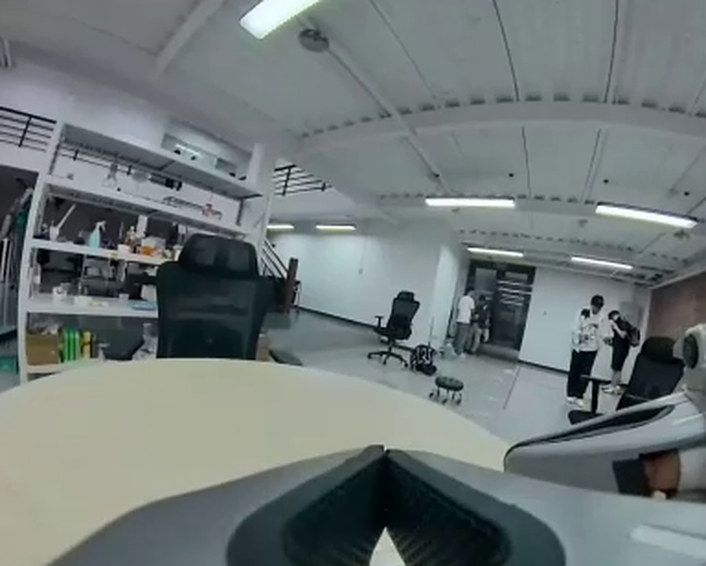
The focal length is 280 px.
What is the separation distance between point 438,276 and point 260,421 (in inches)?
187.83

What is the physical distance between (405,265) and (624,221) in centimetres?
375.2

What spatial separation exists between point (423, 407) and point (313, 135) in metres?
3.56

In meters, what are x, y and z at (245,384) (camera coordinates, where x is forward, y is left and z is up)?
(0.640, 0.269, -0.246)

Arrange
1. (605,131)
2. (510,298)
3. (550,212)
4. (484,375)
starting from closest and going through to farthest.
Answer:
(605,131)
(550,212)
(484,375)
(510,298)

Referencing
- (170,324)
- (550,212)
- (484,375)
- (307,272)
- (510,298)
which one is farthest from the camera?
(307,272)

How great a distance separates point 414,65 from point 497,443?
259.7cm

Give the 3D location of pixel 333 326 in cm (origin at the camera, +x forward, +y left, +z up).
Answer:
(591.9, 42.2, -92.2)

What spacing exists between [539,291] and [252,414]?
19.345 ft

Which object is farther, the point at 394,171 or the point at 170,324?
the point at 394,171

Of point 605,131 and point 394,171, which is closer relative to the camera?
point 605,131

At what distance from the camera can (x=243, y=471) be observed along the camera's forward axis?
338 mm

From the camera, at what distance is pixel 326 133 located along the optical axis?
3263 millimetres

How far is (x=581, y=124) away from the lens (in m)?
1.69

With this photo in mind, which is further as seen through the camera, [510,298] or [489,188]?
[510,298]

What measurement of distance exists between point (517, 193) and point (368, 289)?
3.18 meters

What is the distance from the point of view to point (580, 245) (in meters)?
4.34

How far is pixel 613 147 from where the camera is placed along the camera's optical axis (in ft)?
6.53

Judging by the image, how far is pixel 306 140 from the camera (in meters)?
3.46

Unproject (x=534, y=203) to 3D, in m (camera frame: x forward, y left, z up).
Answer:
(3.546, -2.583, 1.230)

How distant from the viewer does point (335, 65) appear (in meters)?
2.16

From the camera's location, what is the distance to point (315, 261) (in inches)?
237.80

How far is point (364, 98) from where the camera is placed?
8.335ft
